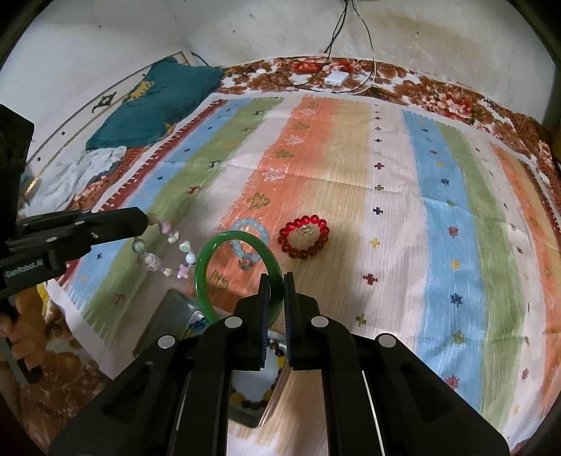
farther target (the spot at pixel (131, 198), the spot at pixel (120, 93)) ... the spot at pixel (120, 93)
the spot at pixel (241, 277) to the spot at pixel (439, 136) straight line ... 0.60 m
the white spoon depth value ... not in the image
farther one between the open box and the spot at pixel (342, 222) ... the spot at pixel (342, 222)
